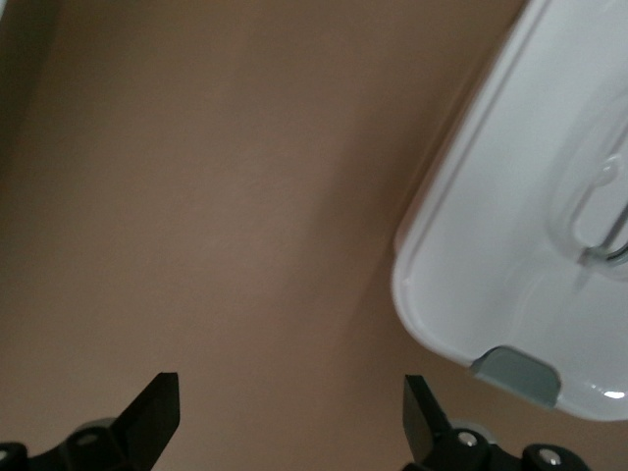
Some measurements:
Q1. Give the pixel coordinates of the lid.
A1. (510,226)

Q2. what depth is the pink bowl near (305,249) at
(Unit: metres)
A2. not in frame

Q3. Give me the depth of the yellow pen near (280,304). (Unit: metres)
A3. no yellow pen visible

